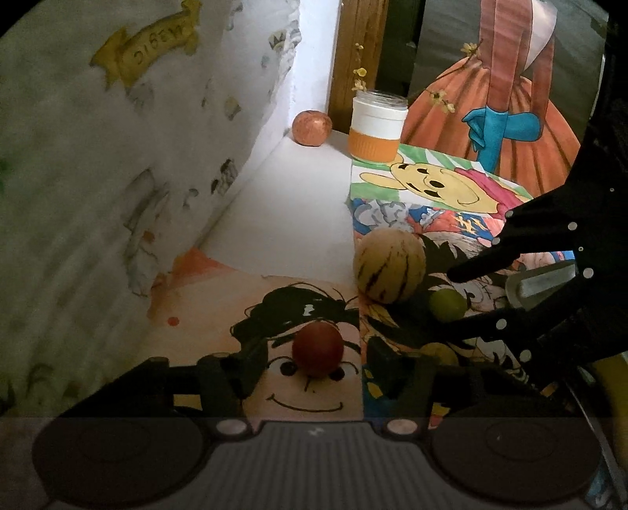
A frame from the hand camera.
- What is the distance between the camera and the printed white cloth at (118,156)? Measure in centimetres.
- Somewhere near 7.9 cm.
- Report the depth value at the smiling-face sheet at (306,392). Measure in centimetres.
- The depth is 15.2 cm.
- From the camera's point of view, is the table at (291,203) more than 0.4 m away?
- No
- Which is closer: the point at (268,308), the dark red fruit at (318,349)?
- Going with the dark red fruit at (318,349).
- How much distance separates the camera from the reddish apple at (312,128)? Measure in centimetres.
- About 41.5 cm.
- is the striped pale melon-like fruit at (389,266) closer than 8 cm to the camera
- No
